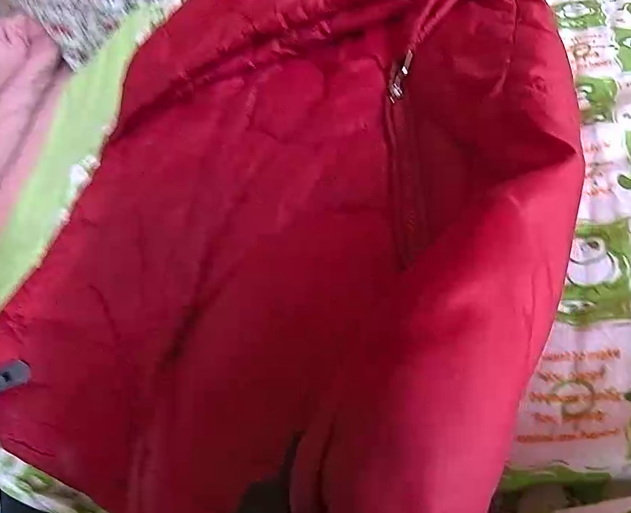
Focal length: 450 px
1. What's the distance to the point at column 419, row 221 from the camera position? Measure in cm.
around 18 cm
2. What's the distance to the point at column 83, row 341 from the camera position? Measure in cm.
around 31 cm
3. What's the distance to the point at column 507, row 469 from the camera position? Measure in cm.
around 11 cm
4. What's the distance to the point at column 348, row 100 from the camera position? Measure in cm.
around 25 cm
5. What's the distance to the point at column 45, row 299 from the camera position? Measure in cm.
around 36 cm
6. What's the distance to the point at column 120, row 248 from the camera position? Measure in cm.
around 34 cm
